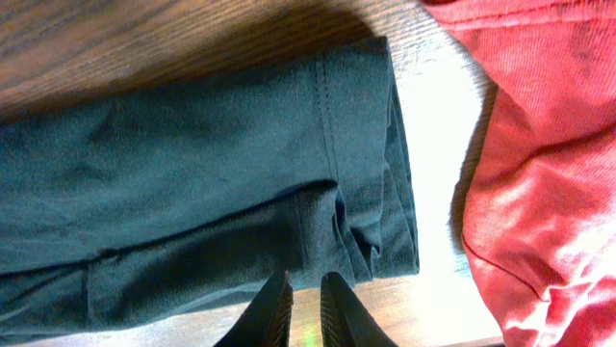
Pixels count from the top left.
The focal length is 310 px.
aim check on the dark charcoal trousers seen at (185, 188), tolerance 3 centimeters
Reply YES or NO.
NO
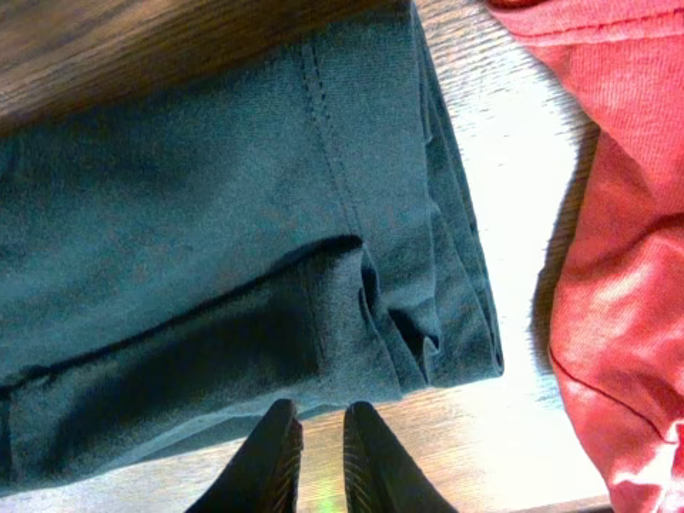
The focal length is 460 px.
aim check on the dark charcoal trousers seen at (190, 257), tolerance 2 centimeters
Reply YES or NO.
NO
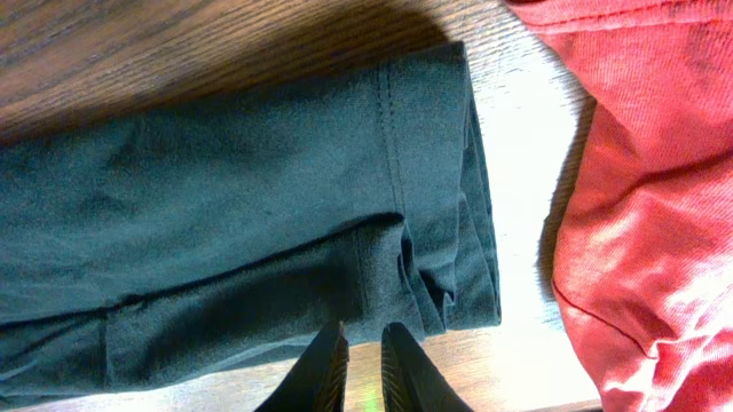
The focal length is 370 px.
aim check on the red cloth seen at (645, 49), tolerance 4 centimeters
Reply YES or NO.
NO
